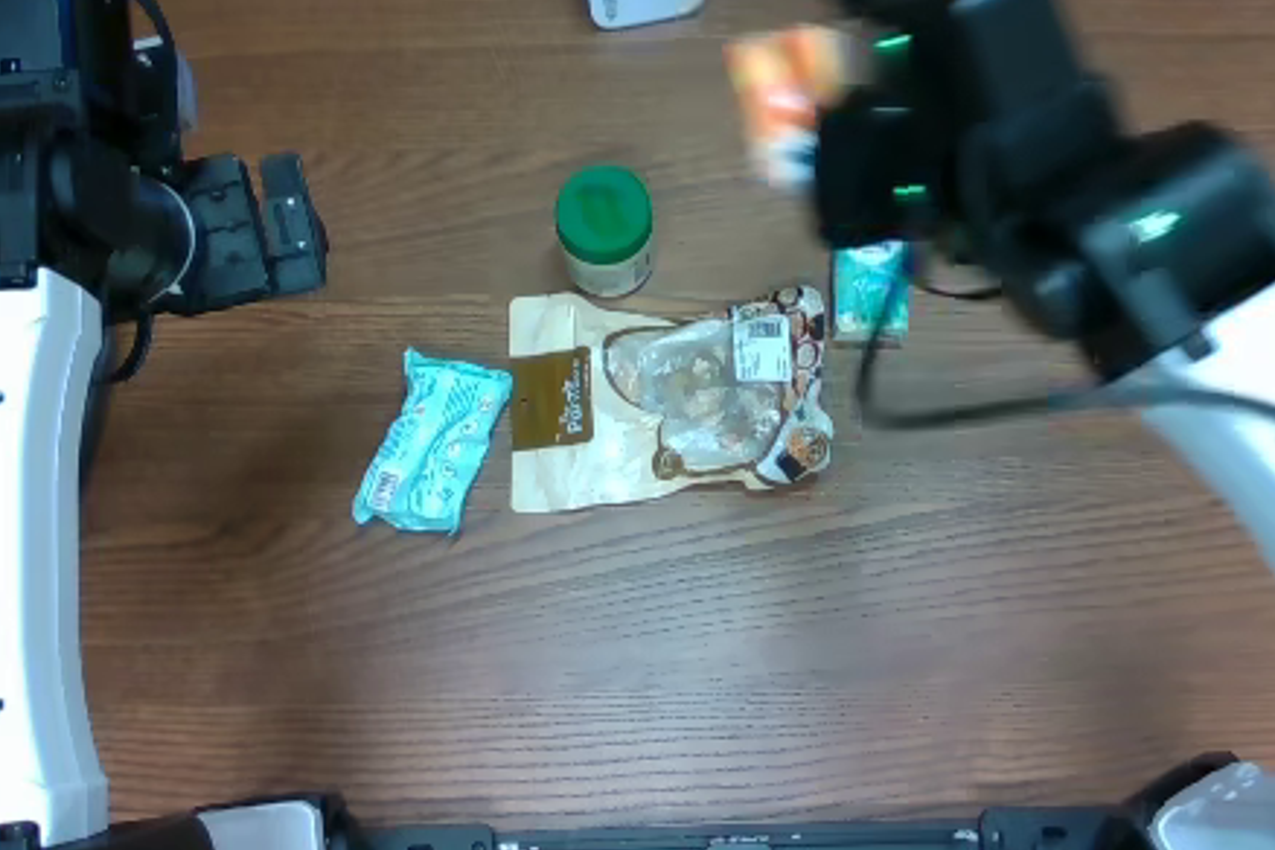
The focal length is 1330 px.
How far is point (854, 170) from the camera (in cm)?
58.9
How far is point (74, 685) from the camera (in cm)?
42.6
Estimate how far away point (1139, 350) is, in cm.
42.8
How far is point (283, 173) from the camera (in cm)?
63.9
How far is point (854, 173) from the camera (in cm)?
59.0
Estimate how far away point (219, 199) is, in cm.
61.0
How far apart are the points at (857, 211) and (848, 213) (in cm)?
0.4
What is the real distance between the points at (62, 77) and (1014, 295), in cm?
35.2
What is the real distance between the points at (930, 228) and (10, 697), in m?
0.376
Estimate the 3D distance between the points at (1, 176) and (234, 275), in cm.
18.6
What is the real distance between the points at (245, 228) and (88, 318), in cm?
16.5
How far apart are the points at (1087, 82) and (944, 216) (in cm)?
8.2
